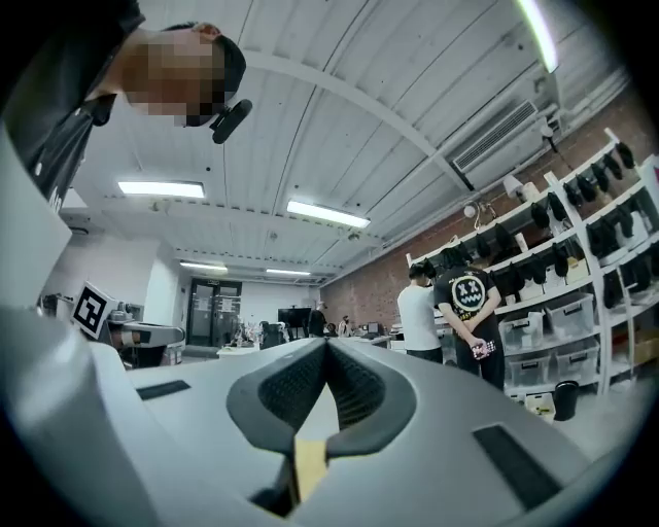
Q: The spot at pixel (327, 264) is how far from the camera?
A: Around 481 centimeters
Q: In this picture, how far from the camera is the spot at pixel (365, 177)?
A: Around 193 centimeters
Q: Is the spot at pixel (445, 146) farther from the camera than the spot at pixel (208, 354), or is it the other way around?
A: The spot at pixel (208, 354)
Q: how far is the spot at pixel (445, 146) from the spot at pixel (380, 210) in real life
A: Around 146 centimeters
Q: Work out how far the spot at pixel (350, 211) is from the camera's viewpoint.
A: Around 261 centimeters
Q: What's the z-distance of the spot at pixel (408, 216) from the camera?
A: Around 276 centimeters
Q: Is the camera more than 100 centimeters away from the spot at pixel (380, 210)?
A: Yes
